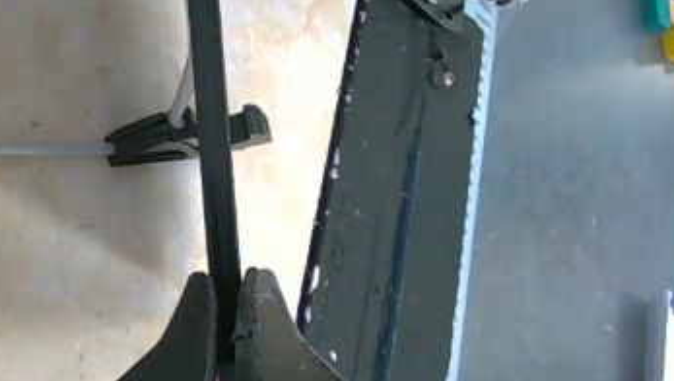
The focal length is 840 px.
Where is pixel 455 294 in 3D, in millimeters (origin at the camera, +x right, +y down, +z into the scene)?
(68, 61, 510)

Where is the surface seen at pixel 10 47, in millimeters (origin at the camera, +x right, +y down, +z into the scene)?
(-126, -55, 309)

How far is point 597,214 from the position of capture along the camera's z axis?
0.68 meters

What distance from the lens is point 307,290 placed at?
41.8 cm

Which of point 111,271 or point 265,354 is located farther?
point 111,271

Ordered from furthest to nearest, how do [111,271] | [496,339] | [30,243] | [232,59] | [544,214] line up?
[544,214] → [496,339] → [232,59] → [111,271] → [30,243]

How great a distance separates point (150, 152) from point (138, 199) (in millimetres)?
22

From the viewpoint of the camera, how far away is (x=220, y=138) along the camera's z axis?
150 millimetres

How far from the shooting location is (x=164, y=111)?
34.3 centimetres

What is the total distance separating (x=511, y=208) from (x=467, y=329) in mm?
102

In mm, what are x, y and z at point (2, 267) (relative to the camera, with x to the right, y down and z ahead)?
(-122, 28, 294)

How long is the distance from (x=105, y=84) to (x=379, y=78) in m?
0.19

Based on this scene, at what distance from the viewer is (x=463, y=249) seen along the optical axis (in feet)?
1.72

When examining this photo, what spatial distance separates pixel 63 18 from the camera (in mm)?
329

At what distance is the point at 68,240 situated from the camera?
12.49 inches

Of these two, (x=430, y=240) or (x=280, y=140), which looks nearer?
(x=280, y=140)

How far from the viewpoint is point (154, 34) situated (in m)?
0.36

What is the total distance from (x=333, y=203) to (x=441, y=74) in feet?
0.45

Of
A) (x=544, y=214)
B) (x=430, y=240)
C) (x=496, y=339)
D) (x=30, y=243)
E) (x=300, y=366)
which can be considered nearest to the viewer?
(x=300, y=366)

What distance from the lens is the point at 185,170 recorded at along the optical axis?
1.209 feet

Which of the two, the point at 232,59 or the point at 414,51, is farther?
the point at 414,51

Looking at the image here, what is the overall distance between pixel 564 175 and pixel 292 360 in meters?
0.57

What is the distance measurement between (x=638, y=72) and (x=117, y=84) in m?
0.57
